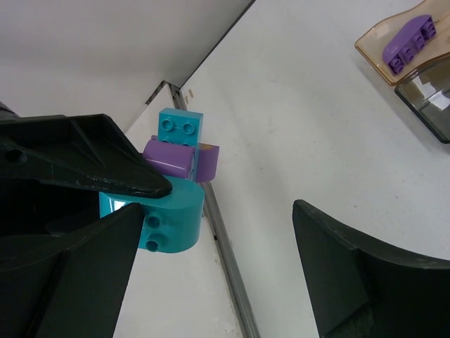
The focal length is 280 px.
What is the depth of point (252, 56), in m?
0.54
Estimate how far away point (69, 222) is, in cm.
17.6
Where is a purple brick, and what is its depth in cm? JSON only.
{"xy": [208, 153], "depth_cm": 23.0}
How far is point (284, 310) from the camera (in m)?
0.39
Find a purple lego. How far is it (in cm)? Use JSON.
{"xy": [418, 31], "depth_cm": 31.2}
